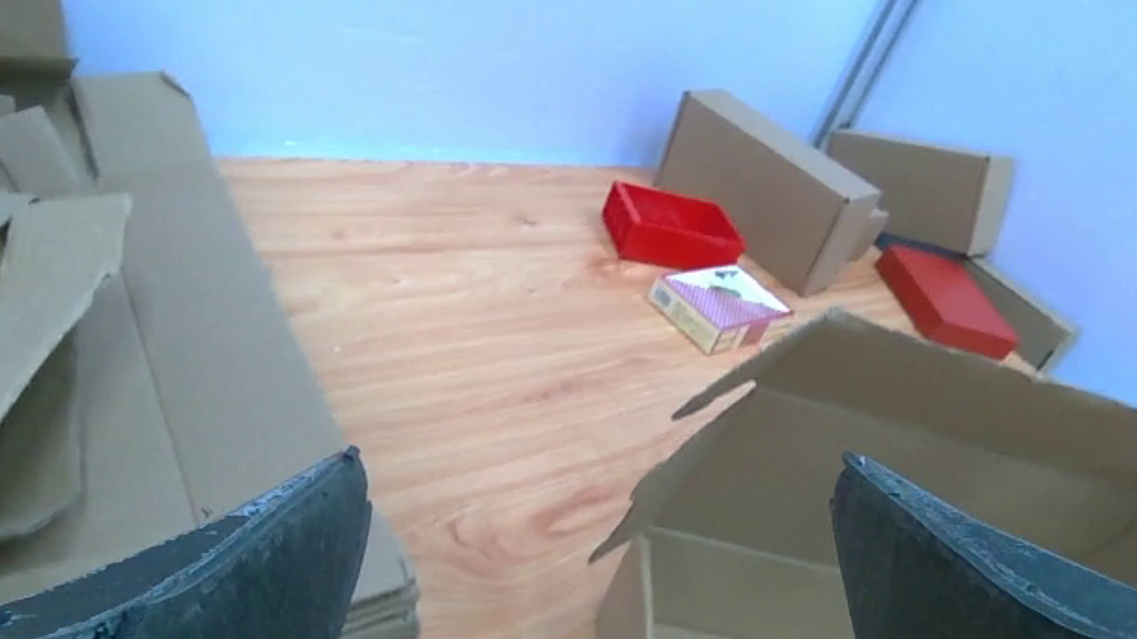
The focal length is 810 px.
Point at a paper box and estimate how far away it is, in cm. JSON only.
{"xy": [796, 200], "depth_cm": 64.7}
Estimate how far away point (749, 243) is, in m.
0.690
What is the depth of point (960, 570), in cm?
9.8
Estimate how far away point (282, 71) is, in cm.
52.6
